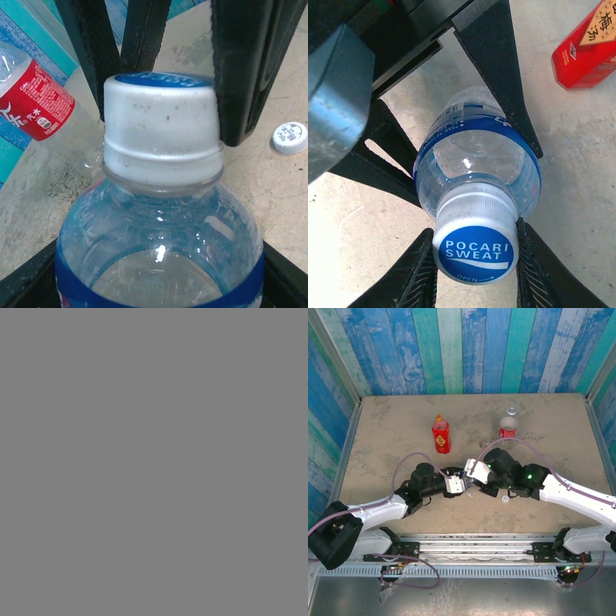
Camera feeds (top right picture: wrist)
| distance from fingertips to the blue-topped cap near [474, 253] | 1.3 centimeters |
